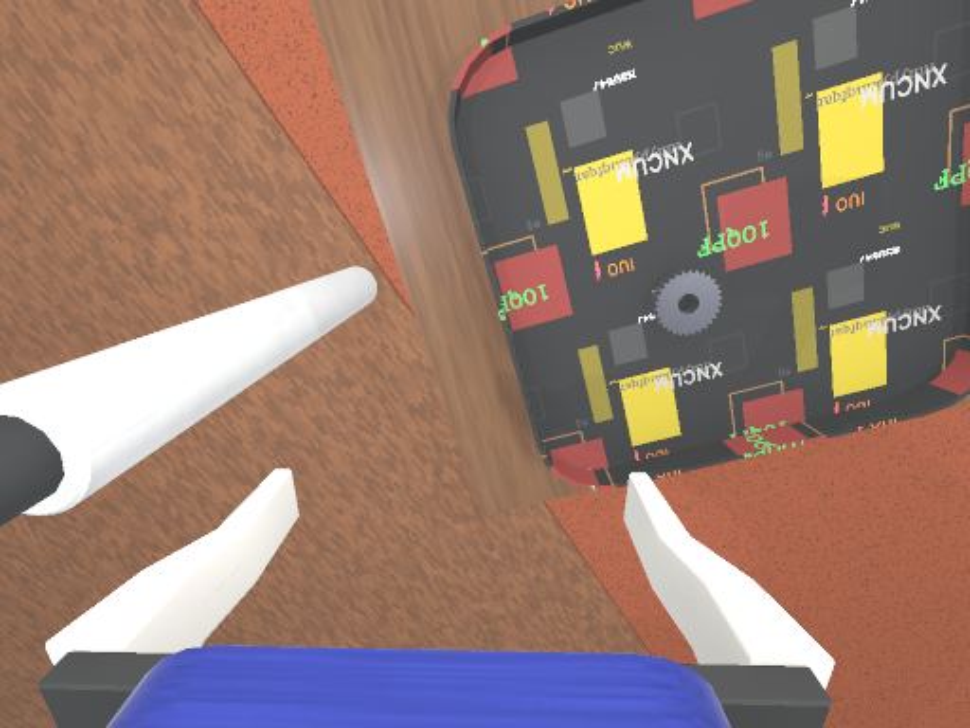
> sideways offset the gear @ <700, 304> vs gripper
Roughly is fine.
13 cm to the right.
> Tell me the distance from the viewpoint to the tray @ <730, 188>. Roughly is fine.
About 24 cm.
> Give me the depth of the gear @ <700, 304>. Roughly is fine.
About 25 cm.
